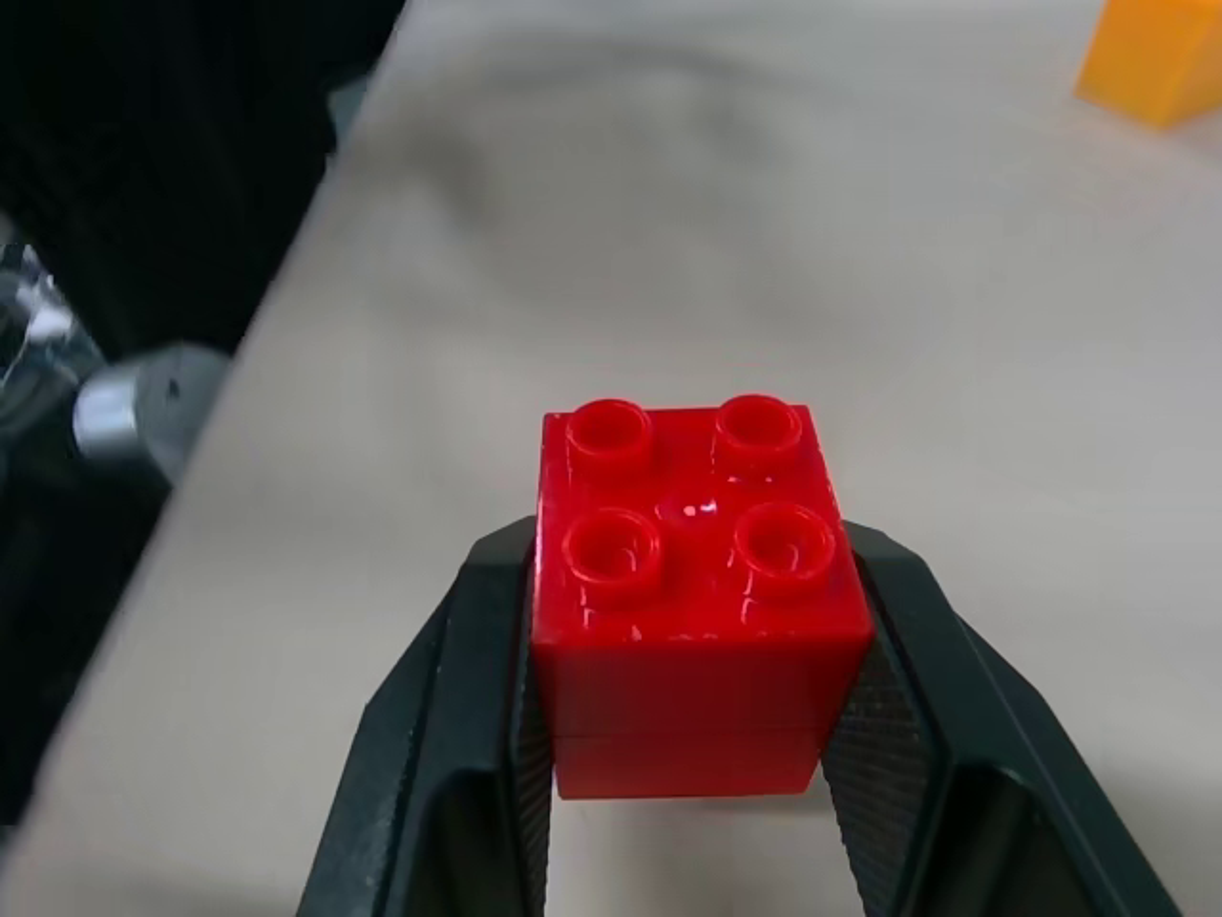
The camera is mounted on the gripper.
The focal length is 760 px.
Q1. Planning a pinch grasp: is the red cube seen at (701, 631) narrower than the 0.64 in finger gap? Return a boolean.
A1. False

